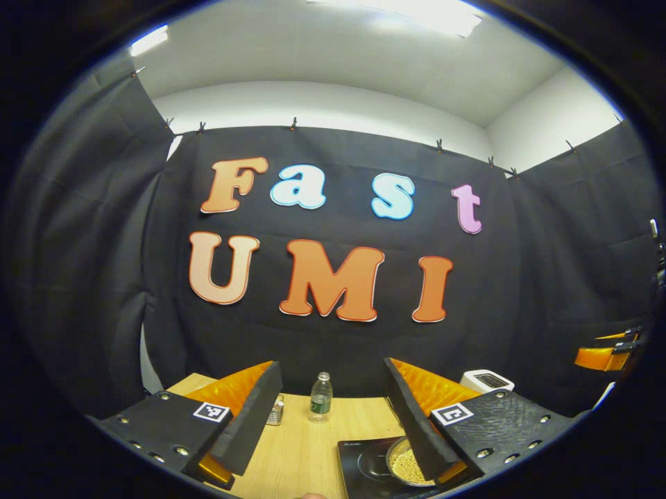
Operator: What's the depth of the spot at pixel <488, 339> in this frame? Answer in cm. Use a full sentence.
Robot: Looking through the camera, the spot at pixel <488, 339> is about 72.5 centimeters away.
Operator: How far is the spot at pixel <273, 104> to the spot at pixel <488, 339>? Answer in cm. Use a full sentence.
Robot: The Euclidean distance from the spot at pixel <273, 104> to the spot at pixel <488, 339> measures 189.6 centimeters.
Operator: Pick the farther one: the spot at pixel <339, 279> or the spot at pixel <273, 104>. Use a full sentence.
Robot: When the spot at pixel <339, 279> and the spot at pixel <273, 104> are compared by camera distance, the farther is the spot at pixel <273, 104>.
